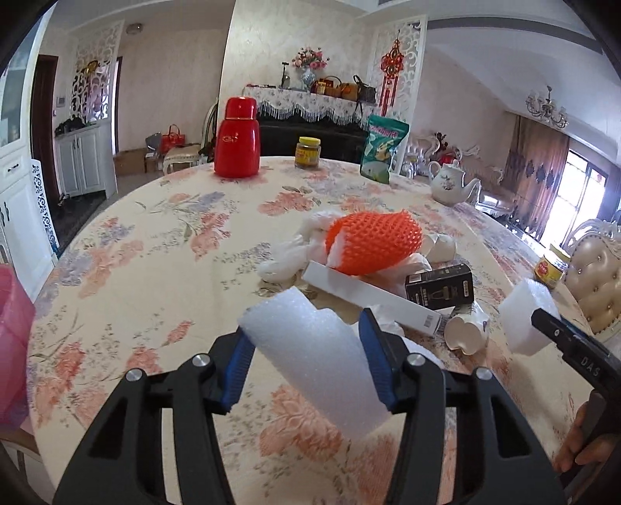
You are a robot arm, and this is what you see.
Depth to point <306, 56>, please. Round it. 76 inches.
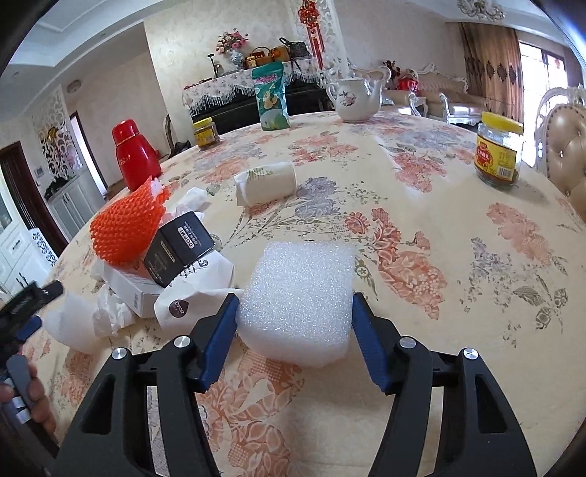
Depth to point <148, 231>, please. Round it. 9 inches.
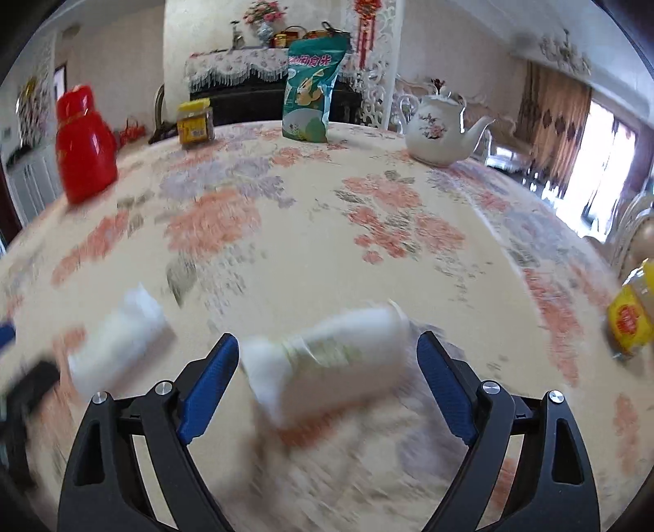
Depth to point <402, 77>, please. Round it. 94 inches.
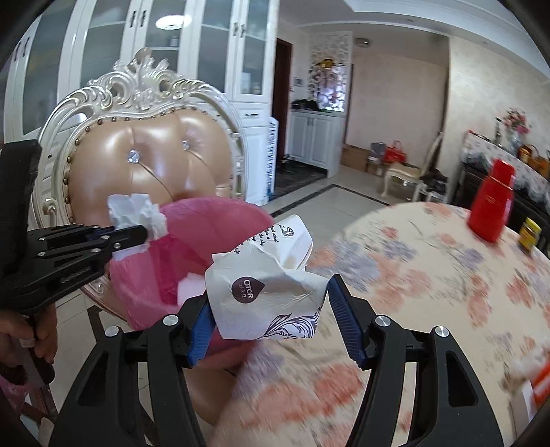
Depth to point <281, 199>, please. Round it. 91 inches.
